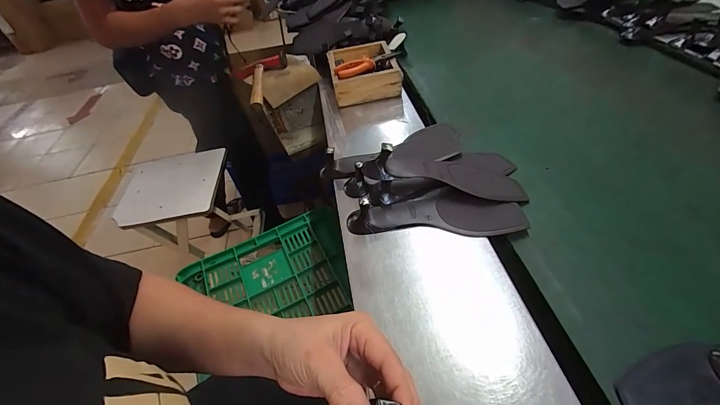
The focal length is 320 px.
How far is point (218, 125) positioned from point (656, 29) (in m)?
1.51

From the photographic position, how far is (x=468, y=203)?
0.49m

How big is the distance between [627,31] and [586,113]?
21.4 centimetres

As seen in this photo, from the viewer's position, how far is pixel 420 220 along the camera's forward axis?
478 millimetres

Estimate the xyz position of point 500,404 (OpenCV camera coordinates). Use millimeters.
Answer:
(136, 197, 316)

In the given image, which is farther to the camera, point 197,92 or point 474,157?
point 197,92

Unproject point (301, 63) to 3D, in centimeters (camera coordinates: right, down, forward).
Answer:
(-16.1, -38.4, 89.4)

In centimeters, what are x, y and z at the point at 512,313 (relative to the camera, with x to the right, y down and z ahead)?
(17.4, 12.7, 37.2)

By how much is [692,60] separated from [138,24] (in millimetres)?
1359

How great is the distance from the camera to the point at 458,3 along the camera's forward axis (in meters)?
1.29

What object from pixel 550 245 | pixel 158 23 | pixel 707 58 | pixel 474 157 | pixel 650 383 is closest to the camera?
pixel 650 383

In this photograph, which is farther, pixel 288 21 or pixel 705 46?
pixel 288 21

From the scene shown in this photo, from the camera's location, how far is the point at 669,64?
2.386 feet

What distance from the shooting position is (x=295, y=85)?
81.8 centimetres

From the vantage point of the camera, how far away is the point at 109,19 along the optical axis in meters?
0.87

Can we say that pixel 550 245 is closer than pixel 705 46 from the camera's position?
Yes

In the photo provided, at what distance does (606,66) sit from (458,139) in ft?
1.65

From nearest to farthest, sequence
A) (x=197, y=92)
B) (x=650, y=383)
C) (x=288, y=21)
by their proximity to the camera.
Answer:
(x=650, y=383) → (x=288, y=21) → (x=197, y=92)

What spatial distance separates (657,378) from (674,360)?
0.03 metres

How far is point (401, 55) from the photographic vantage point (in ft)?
3.05

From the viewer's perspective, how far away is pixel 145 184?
1.06 metres

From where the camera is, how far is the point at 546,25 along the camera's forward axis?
0.97 meters

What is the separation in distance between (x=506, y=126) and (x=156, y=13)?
0.98 metres
